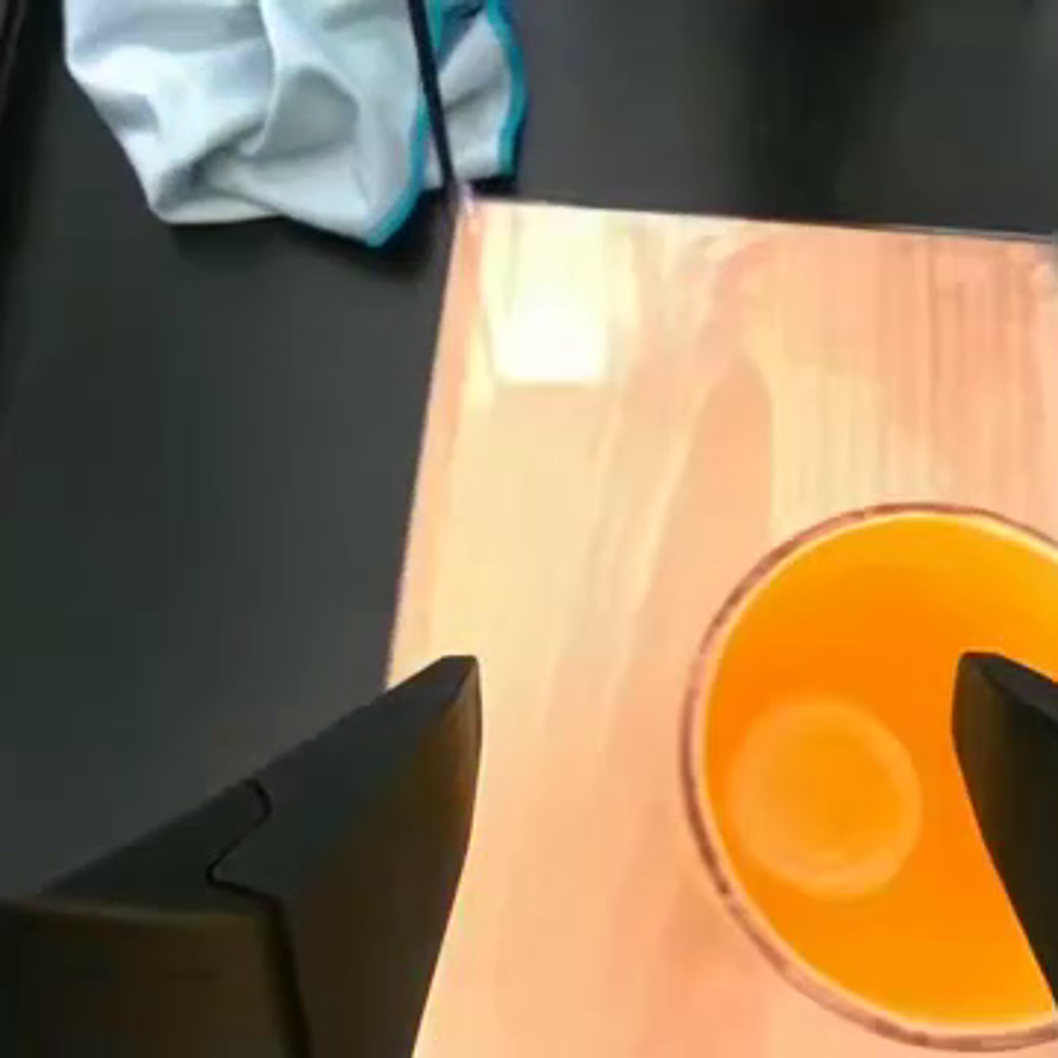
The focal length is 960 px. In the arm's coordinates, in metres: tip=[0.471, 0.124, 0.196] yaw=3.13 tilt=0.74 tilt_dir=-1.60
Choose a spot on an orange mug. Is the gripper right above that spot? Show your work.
Orange mug: pixel (906, 586)
Going straight down, the gripper lands at: (692, 775)
Gap right in the picture ~ 0.047 m
Gap up in the picture ~ 0.042 m
Picture right, in the arm's axes = (cos(yaw), sin(yaw)) = (cos(3.13), sin(3.13)) = (-1.000, 0.012)
Picture up, in the arm's axes = (-sin(yaw), cos(yaw)) = (-0.012, -1.000)
Move = gap right * picture right + gap up * picture up = 0.047 * (-1.000, 0.012) + 0.042 * (-0.012, -1.000) = (-0.048, -0.041) m
Target = tip + move = (0.471, 0.124) + (-0.048, -0.041) = (0.423, 0.083) m
Distance to move = sqrt((-0.048)**2 + (-0.041)**2) = 0.063 m
Lined up (within 0.02 m)? 0.063 >= 0.02, so no
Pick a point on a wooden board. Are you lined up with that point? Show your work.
Wooden board: pixel (718, 380)
Going straight down, the gripper lands at: (692, 775)
Gap right in the picture ~ 0.018 m
Gap up in the picture ~ 0.138 m
Picture right, in the arm's axes = (cos(yaw), sin(yaw)) = (cos(3.13), sin(3.13)) = (-1.000, 0.012)
Picture up, in the arm's axes = (-sin(yaw), cos(yaw)) = (-0.012, -1.000)
Move = gap right * picture right + gap up * picture up = 0.018 * (-1.000, 0.012) + 0.138 * (-0.012, -1.000) = (-0.020, -0.138) m
Target = tip + move = (0.471, 0.124) + (-0.020, -0.138) = (0.451, -0.014) m
Distance to move = sqrt((-0.020)**2 + (-0.138)**2) = 0.139 m
Lined up (within 0.02 m)? 0.139 >= 0.02, so no
